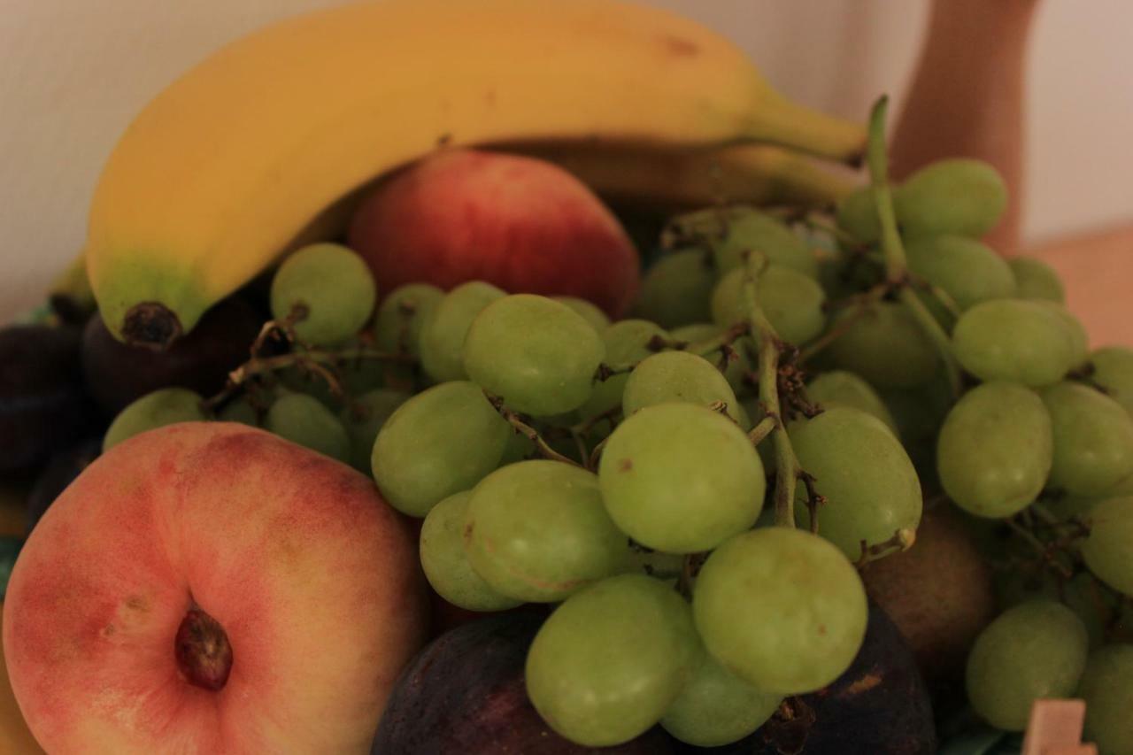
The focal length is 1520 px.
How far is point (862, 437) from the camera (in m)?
0.238
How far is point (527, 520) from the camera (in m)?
0.217
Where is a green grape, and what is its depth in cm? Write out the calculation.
Location: (612, 661)
Edge pixels: (549, 722), (678, 596)
Span in the image = sqrt((678 - 549)^2 + (722 - 596)^2) = 180 px
Real span: about 2.5 cm
Distance = focal length * real span / span in the image = 1520 * 2.5 / 180 = 21.1 cm
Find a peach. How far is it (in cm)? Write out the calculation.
Location: (496, 229)
Edge pixels: (359, 209), (635, 251)
Span in the image = sqrt((635 - 359)^2 + (251 - 209)^2) = 279 px
Real span: about 6.2 cm
Distance = focal length * real span / span in the image = 1520 * 6.2 / 279 = 33.8 cm
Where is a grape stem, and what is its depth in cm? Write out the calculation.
Location: (897, 247)
Edge pixels: (874, 104), (954, 395)
Span in the image = sqrt((954 - 874)^2 + (395 - 104)^2) = 302 px
Real span: about 5.9 cm
Distance = focal length * real span / span in the image = 1520 * 5.9 / 302 = 29.7 cm
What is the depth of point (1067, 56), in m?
0.505
